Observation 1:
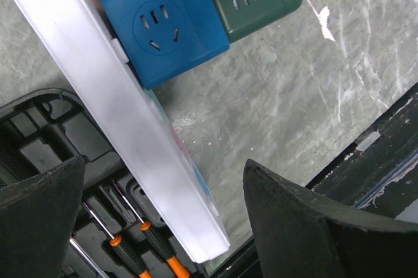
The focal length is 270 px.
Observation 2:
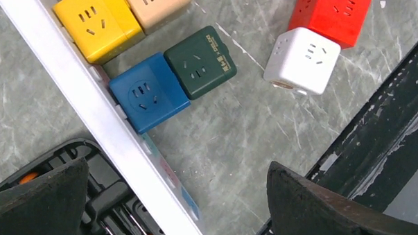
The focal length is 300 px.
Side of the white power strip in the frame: left.
